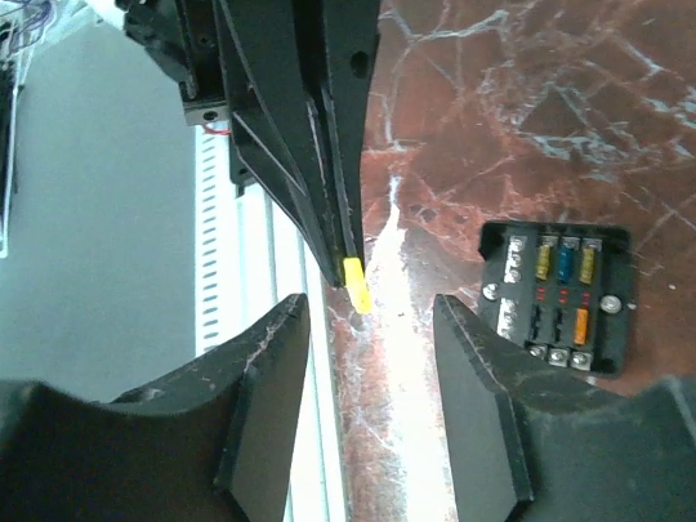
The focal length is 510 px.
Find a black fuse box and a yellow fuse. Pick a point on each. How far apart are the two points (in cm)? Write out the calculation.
Black fuse box: at (558, 280), depth: about 29.4 cm
Yellow fuse: at (581, 322), depth: about 27.8 cm
Gap across the image: about 2.3 cm
Depth gap = 29.4 - 27.8 = 1.6 cm
Distance = sqrt(gap across the image^2 + depth gap^2) = sqrt(2.3^2 + 1.6^2) = 2.8 cm
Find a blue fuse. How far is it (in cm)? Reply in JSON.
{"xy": [567, 254], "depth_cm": 29.4}
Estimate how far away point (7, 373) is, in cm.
53.8
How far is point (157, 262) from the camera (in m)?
0.488
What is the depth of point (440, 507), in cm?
8.9
